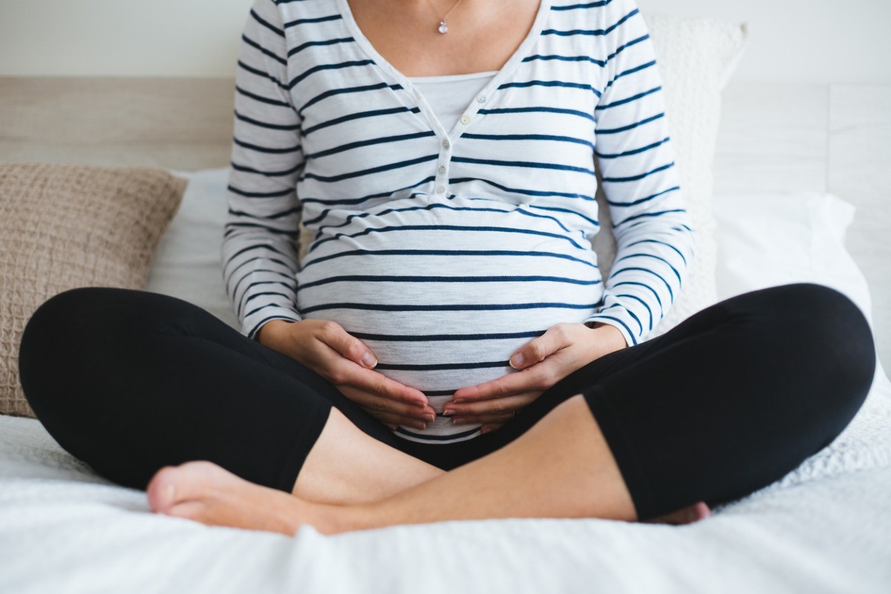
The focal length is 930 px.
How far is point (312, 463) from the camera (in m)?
0.953
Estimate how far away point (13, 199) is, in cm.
142.0
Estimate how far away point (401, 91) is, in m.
1.245
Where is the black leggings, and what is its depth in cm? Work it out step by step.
Position in the image: (281, 408)
Endpoints: (25, 389), (860, 396)
Size in the image = sqrt((860 - 25)^2 + (396 - 389)^2) = 835 px
True size: about 84.0 cm
Distance = focal length * true size / size in the image = 930 * 84.0 / 835 = 93.6 cm
